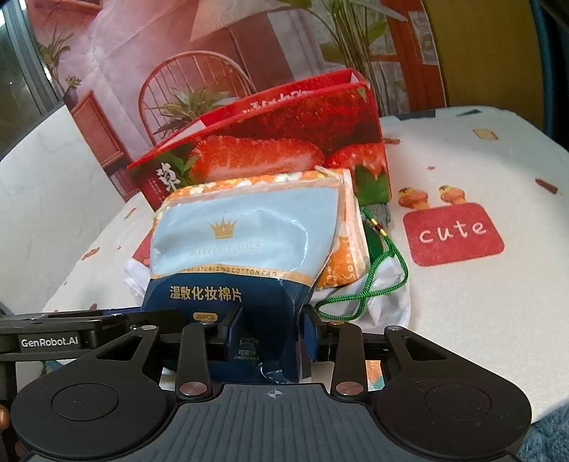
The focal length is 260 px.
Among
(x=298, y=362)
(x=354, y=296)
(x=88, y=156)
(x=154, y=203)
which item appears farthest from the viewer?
(x=88, y=156)

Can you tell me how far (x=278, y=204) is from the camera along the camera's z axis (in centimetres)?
17.7

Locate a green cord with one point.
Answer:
[370,284]

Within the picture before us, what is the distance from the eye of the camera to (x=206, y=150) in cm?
29.0

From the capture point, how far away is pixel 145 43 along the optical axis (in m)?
0.59

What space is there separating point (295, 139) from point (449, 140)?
30.8 cm

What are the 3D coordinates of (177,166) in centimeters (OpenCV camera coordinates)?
(-12.4, -10.4, 31.3)

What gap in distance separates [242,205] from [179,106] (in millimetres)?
791

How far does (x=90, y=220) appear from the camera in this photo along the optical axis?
115.1cm

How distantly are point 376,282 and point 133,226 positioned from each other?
0.56 m

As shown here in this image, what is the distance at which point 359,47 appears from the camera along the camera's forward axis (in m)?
0.53

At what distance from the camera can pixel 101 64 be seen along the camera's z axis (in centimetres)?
64.5

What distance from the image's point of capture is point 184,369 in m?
0.07

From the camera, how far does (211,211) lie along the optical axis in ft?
0.61

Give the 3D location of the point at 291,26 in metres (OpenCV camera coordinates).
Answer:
(0.044, -0.596, 0.531)

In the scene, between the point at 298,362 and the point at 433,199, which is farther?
the point at 433,199

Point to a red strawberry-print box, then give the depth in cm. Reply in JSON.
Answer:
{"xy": [285, 142], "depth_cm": 26.6}

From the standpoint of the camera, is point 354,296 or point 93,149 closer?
point 354,296

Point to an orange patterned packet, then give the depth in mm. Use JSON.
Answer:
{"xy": [341, 249], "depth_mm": 176}

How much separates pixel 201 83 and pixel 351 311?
0.82 m
